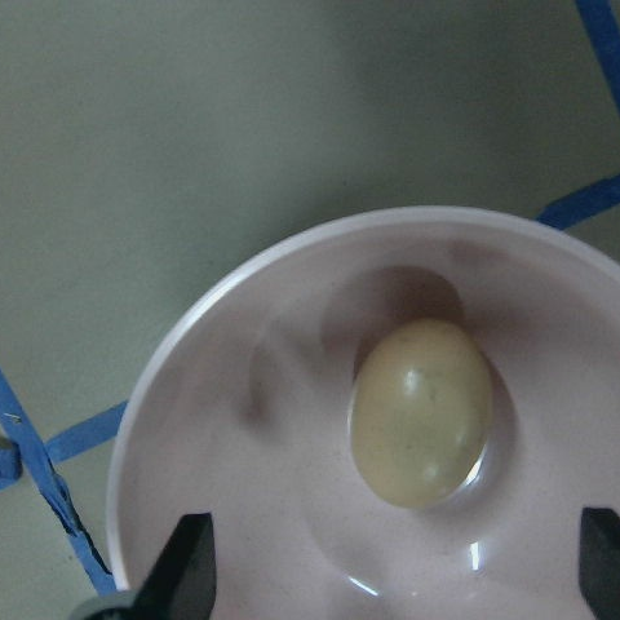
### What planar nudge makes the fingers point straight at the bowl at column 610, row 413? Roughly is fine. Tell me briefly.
6 cm right and 3 cm up.

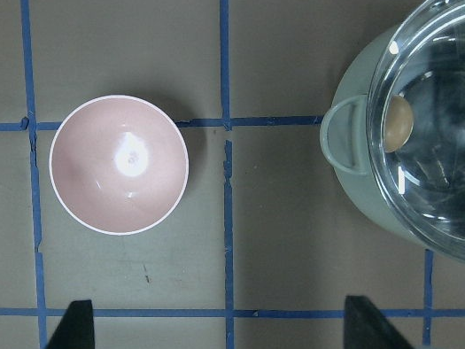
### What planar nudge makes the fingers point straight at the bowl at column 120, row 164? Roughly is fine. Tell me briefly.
9 cm left and 2 cm up.

